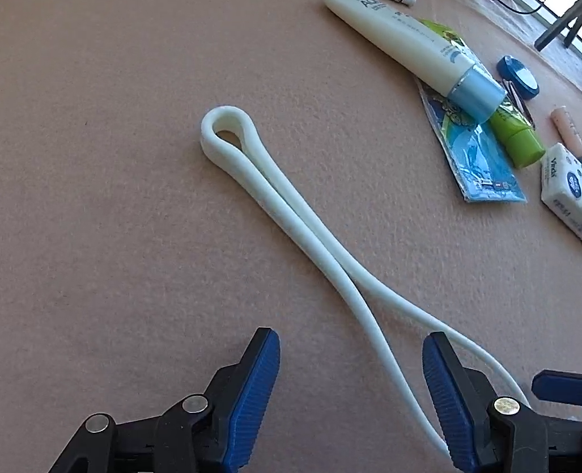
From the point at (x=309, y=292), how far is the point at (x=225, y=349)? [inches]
It comes to 1.6 inches.

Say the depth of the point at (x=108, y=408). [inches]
It's roughly 4.1 inches from the lens.

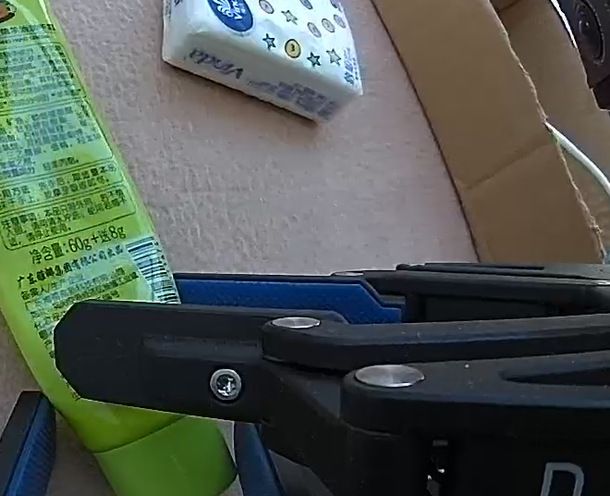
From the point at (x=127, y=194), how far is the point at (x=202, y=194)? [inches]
It comes to 2.0 inches.

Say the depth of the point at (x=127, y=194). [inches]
It's roughly 5.0 inches from the lens.

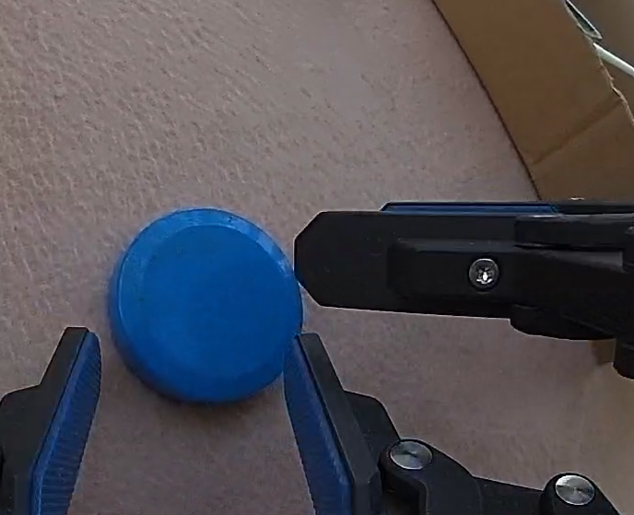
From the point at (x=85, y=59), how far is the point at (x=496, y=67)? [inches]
It comes to 7.5 inches.

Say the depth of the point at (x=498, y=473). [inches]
It's roughly 7.4 inches from the lens.

